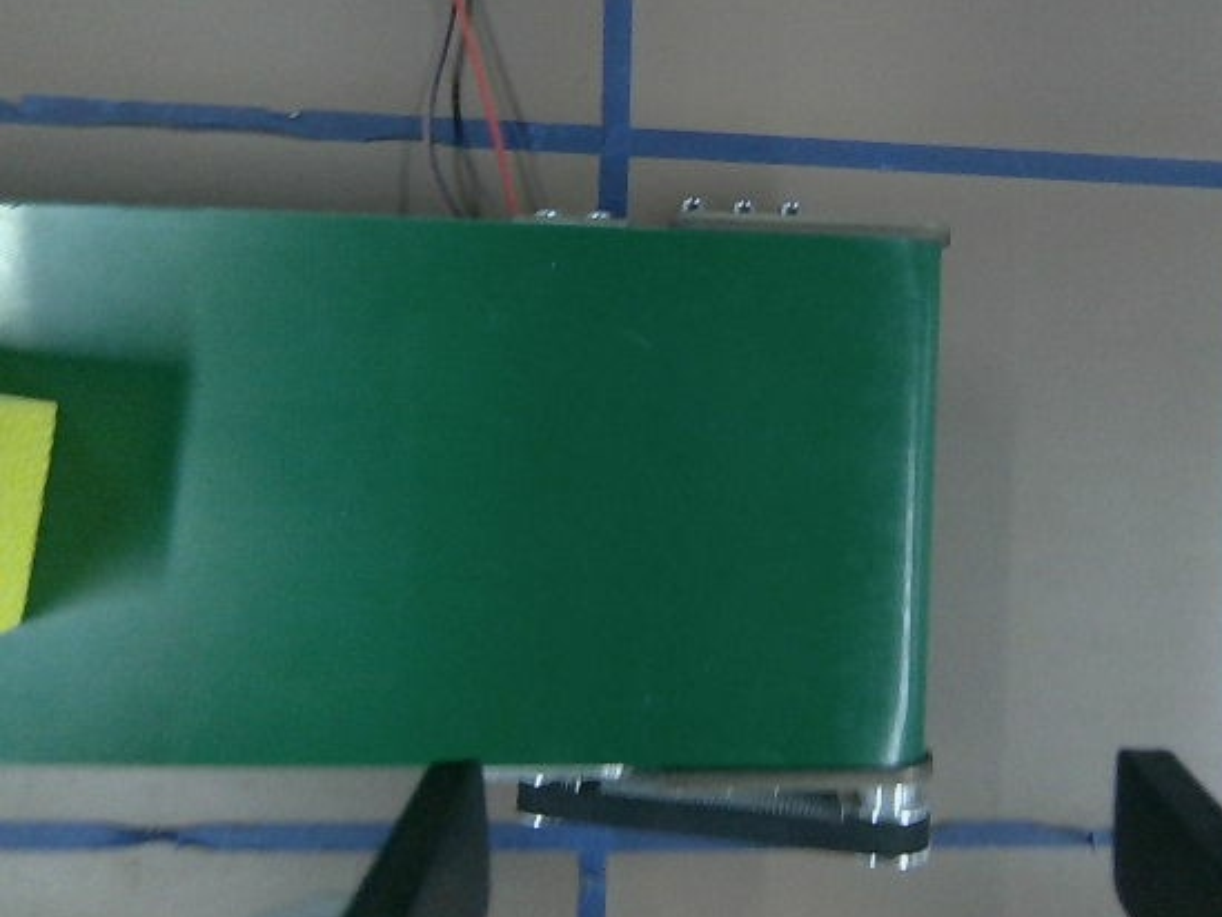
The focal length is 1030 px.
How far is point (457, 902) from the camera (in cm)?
12.9
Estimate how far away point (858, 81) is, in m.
0.364
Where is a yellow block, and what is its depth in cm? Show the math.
Position in the image: (21, 506)
Edge pixels: (28, 399), (28, 604)
Span in the image = 604 - 399 = 205 px
Real span ~ 5.4 cm
Distance from the camera = focal length * real span / span in the image = 1030 * 5.4 / 205 = 27.1 cm
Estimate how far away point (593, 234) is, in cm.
28.1
